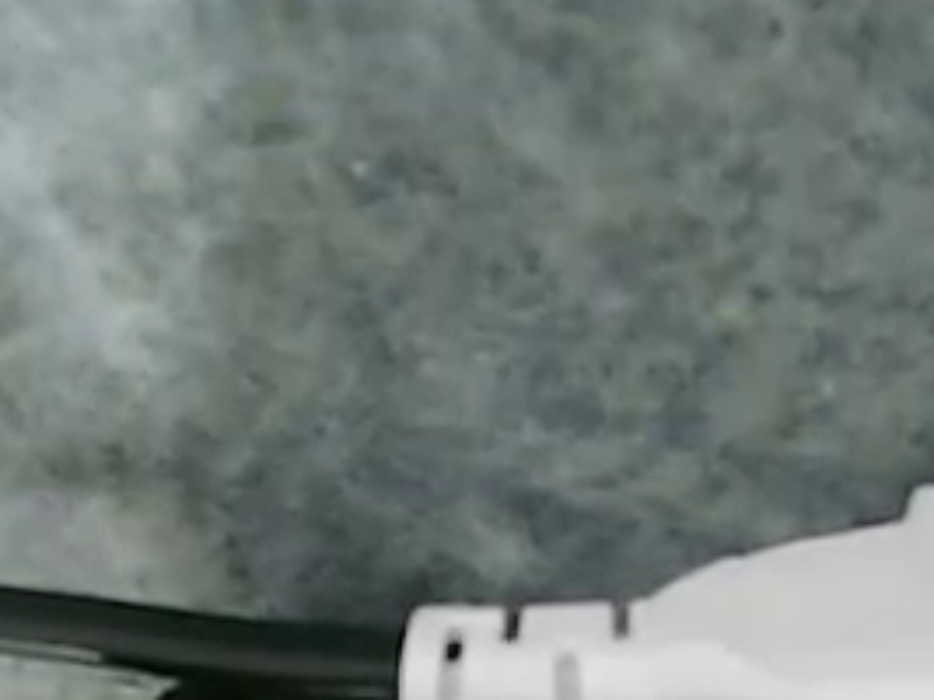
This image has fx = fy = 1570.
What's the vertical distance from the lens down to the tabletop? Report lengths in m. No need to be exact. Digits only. 0.10
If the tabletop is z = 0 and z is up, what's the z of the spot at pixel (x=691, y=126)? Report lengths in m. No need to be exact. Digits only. 0.00
